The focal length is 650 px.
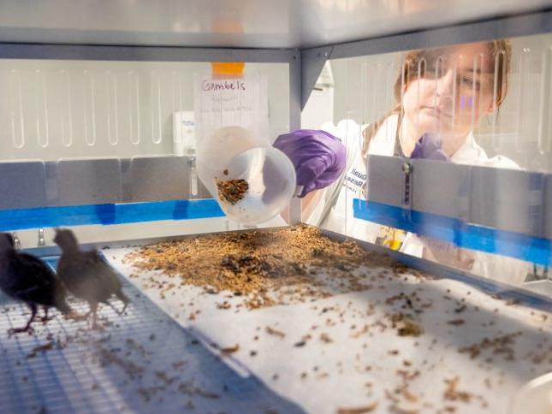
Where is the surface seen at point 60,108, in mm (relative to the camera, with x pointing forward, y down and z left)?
(1436, -218, 475)

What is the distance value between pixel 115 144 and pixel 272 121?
40 centimetres

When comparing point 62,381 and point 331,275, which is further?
point 331,275

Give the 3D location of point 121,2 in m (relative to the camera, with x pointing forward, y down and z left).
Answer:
(0.96, -0.30, 0.23)

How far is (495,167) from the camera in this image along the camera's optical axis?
1.15m

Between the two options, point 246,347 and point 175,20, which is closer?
point 246,347

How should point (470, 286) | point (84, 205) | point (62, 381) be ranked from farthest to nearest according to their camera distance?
point (84, 205)
point (470, 286)
point (62, 381)

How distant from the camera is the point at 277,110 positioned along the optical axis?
1.65m

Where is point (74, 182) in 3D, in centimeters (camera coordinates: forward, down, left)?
(139, -5, 43)

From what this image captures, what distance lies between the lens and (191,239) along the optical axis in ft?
4.90

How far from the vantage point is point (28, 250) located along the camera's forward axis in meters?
1.05

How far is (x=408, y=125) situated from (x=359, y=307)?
1.75 feet

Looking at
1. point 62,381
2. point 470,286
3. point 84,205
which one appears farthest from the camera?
point 84,205

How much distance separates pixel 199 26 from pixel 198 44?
0.89ft

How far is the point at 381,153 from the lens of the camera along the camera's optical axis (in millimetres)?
1435

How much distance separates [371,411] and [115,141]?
103 cm

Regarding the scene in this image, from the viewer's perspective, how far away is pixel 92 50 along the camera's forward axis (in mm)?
1419

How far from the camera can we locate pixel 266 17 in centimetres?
115

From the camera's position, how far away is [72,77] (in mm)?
1423

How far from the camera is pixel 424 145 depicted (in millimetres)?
1328

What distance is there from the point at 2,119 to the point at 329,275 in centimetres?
77

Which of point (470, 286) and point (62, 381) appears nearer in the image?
point (62, 381)

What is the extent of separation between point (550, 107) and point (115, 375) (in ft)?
2.77
